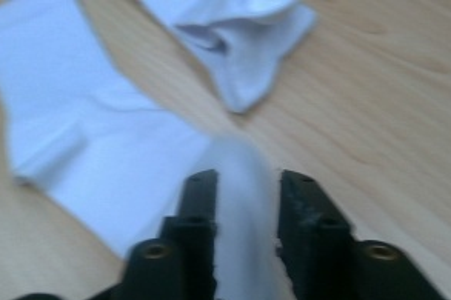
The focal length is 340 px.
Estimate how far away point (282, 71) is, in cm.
21.9
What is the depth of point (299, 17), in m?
0.222
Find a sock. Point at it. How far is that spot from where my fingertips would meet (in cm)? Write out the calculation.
Where the fingertips would meet: at (241, 203), depth ≈ 11.2 cm
Sock: at (103, 150), depth ≈ 19.3 cm
Forward = object depth - fingertip depth = 19.3 - 11.2 = 8.1 cm
Right of the fingertips ≈ -7.3 cm
Down from the fingertips ≈ -2.6 cm
Distance = sqrt(forward^2 + right^2 + down^2) = sqrt(8.1^2 + (-7.3)^2 + (-2.6)^2) = 11.2 cm
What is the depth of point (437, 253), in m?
0.176
